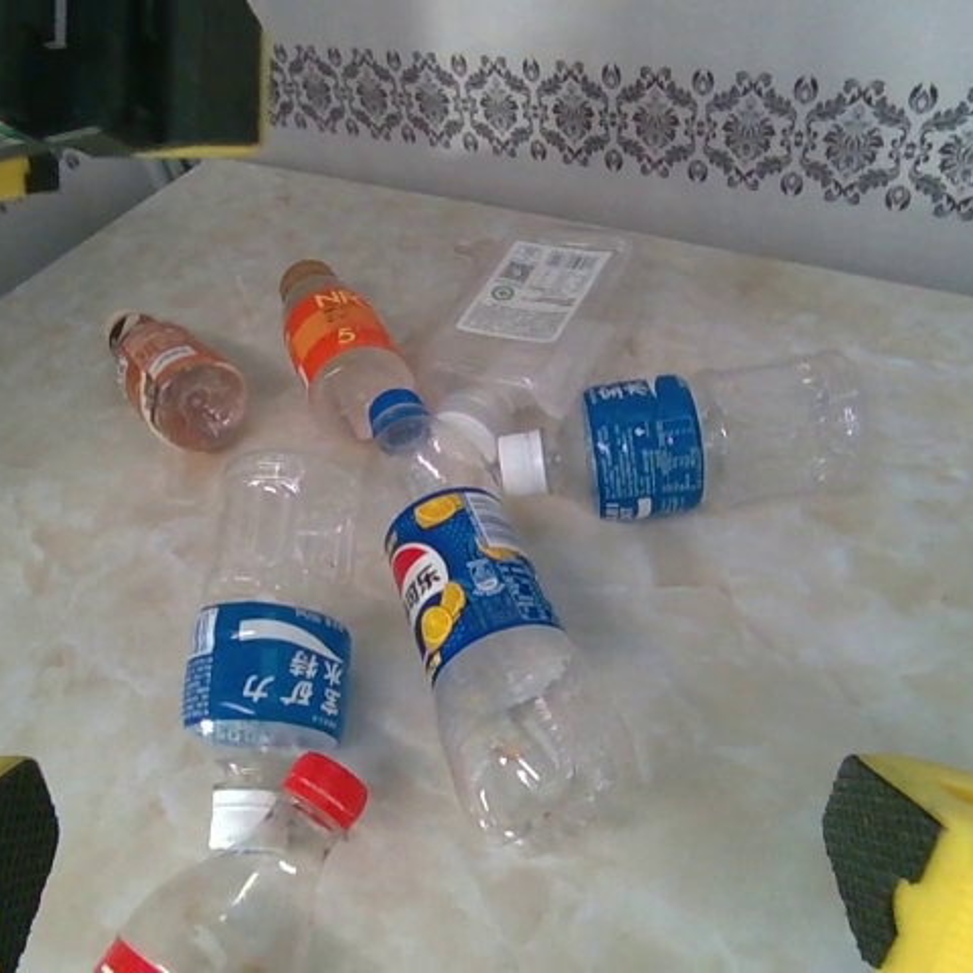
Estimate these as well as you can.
<question>Taking horizontal pixel position as a number rising toward the right, does the orange-label bottle @ x=331, y=323 score lower than the white cap @ x=521, y=451?
[A] yes [B] no</question>
<answer>[A] yes</answer>
<question>If things can only be pushed rightward in the camera's view, which of the glossy red cap @ x=319, y=779 or the blue-labelled bottle @ x=534, y=738 should be pushed to widen the gap between them?
[A] the glossy red cap [B] the blue-labelled bottle</question>
<answer>[B] the blue-labelled bottle</answer>
<question>Suppose the orange-label bottle @ x=331, y=323 stays put and the blue-labelled bottle @ x=534, y=738 is blown toward it. Would the blue-labelled bottle @ x=534, y=738 drift to the right in the photo?
[A] no [B] yes</question>
<answer>[A] no</answer>
<question>If the picture loses rows of pixels from its bottom, does the orange-label bottle @ x=331, y=323 outlast the glossy red cap @ x=319, y=779?
[A] no [B] yes</question>
<answer>[B] yes</answer>
<question>A person stands across from the camera looking straight at it. To that person, is the white cap @ x=521, y=451 on the right or left side of the glossy red cap @ x=319, y=779?
[A] right [B] left</question>
<answer>[B] left</answer>
<question>Treating the picture as a map oriented with south at the top, which is further south: the orange-label bottle @ x=331, y=323 or the glossy red cap @ x=319, y=779?
[A] the orange-label bottle [B] the glossy red cap</question>
<answer>[A] the orange-label bottle</answer>
